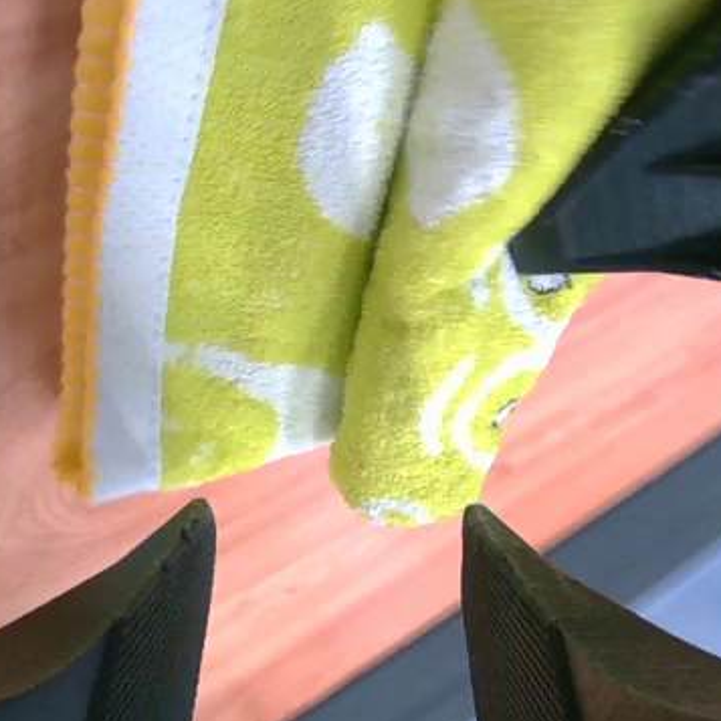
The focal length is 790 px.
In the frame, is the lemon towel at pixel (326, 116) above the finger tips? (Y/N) Y.
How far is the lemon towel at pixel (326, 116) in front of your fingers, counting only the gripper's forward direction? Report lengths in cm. 4.9 cm more.
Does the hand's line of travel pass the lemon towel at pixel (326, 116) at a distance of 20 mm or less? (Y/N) N
